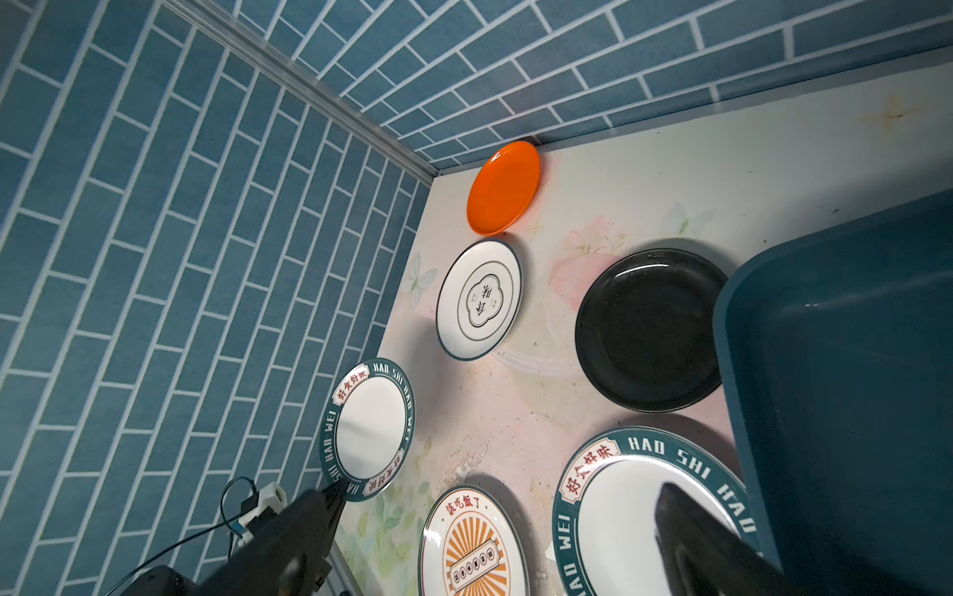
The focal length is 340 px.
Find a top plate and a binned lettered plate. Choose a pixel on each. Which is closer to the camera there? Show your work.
Top plate: pixel (478, 301), depth ≈ 52.4 cm
Binned lettered plate: pixel (471, 553), depth ≈ 41.3 cm
Depths: 41.3 < 52.4
Answer: binned lettered plate
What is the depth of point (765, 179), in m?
0.305
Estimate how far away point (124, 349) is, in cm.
49.8
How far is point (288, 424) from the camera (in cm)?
66.9
